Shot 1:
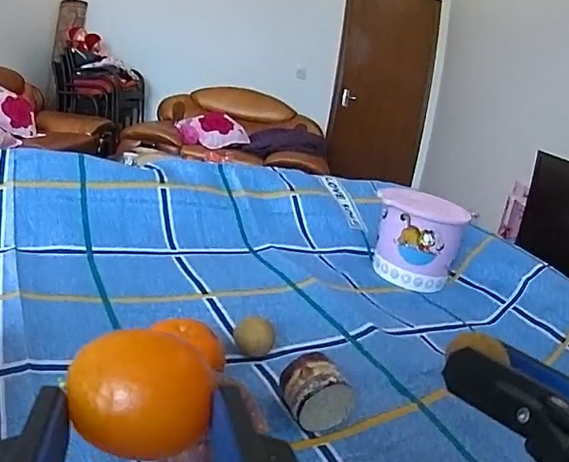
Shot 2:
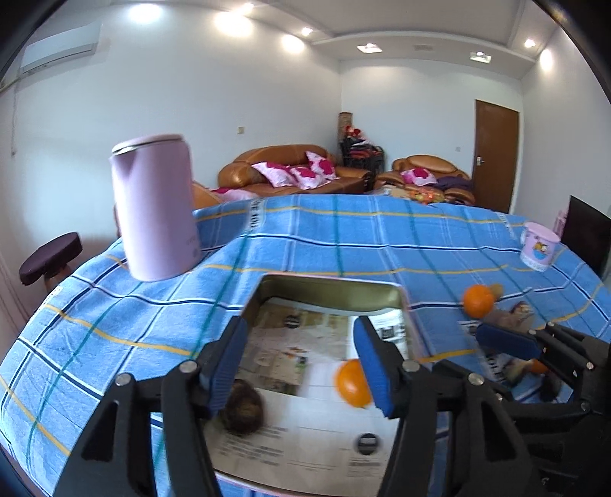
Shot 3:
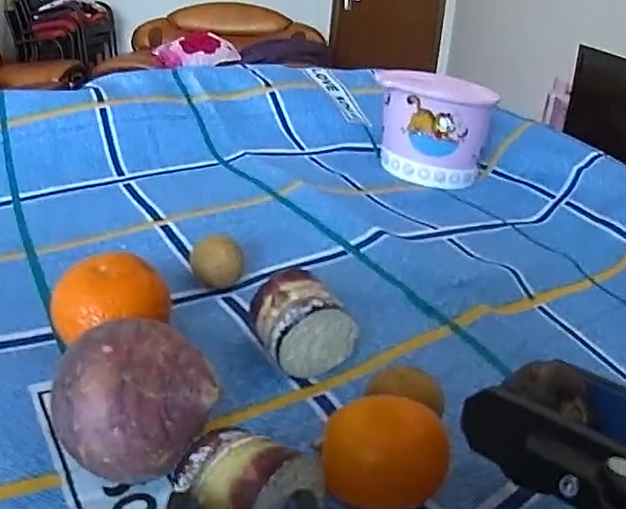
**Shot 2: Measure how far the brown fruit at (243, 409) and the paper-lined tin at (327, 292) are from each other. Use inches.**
They're about 5.8 inches apart.

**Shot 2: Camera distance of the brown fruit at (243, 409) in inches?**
It's 5.3 inches away.

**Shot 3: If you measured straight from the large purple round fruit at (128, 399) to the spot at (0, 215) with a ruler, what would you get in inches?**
It's about 9.2 inches.

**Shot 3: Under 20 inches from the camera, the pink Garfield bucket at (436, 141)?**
yes

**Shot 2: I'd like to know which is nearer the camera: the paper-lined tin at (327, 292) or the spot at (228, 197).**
The paper-lined tin at (327, 292) is closer.

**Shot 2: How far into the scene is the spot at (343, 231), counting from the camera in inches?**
Close to 16.1 inches.

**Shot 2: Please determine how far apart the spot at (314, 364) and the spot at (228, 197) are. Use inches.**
Around 52.7 inches, point to point.

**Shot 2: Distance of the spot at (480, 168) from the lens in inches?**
It's roughly 111.9 inches from the lens.

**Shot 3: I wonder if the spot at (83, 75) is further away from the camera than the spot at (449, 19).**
no

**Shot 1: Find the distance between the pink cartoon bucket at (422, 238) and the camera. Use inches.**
It's about 18.2 inches away.

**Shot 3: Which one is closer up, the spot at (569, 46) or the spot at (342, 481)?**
Looks like the spot at (342, 481).

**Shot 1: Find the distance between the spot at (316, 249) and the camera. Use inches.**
The depth is 20.0 inches.

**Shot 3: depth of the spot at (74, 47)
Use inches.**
129.7 inches or so.

